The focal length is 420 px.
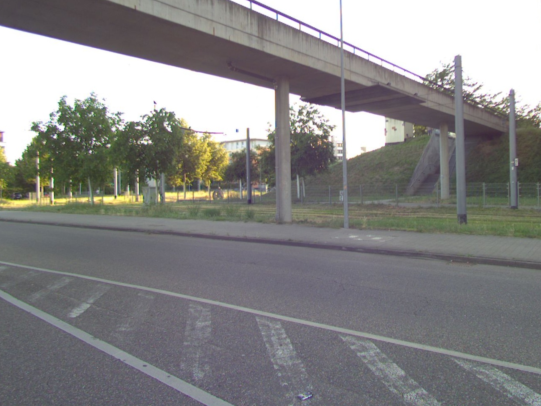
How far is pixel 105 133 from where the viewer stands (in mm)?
28002

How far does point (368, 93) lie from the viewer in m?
20.2

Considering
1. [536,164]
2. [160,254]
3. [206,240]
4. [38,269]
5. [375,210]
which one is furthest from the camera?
[536,164]

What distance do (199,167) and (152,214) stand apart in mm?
32789

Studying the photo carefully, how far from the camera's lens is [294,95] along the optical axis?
20.8m

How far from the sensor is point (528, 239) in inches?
418

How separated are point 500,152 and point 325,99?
2180cm

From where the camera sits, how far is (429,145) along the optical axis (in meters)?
41.1

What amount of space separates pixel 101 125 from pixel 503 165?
100ft

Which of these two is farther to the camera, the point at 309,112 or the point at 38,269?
the point at 309,112

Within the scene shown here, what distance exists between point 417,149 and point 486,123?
9.01 m

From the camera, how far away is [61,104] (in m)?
28.3

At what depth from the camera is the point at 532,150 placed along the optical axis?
108 feet

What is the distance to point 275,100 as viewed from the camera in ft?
55.8

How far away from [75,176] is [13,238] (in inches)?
673

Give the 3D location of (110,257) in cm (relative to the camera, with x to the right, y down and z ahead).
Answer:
(-360, 119, 977)

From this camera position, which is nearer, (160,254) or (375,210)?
(160,254)

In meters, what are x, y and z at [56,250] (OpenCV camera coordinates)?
(-5.41, 1.17, 11.00)

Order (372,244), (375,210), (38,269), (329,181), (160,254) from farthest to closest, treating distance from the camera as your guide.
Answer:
(329,181)
(375,210)
(372,244)
(160,254)
(38,269)

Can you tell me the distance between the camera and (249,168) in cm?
3465

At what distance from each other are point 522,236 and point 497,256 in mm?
3144

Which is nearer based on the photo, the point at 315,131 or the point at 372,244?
the point at 372,244

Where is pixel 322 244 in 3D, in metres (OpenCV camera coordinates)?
(1.39, 1.08, 11.06)
